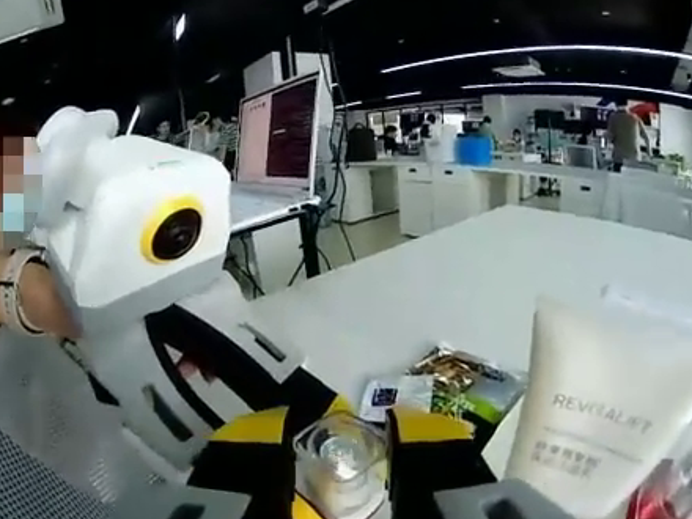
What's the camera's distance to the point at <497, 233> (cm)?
74.4
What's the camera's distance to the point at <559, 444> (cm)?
7.1
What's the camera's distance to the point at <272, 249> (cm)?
205.2
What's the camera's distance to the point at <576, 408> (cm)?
6.7
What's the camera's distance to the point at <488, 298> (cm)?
45.5
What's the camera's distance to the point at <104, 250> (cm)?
8.6
